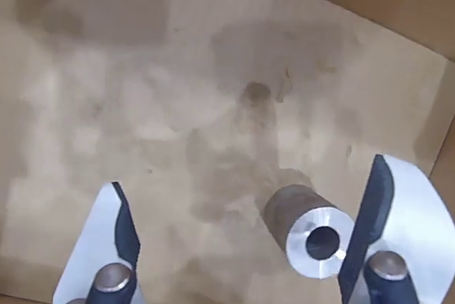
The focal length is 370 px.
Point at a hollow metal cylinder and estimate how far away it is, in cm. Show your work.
Position in the image: (306, 221)
Opposite edges: (287, 258), (327, 201)
Span in the image = √((327 - 287)² + (258 - 201)²) = 70 px
True span ≈ 3.5 cm
Depth = focal length × true span / span in the image = 370 × 3.5 / 70 = 18.5 cm
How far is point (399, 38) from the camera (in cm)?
22.6
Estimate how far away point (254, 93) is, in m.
0.215
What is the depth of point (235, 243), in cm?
23.8
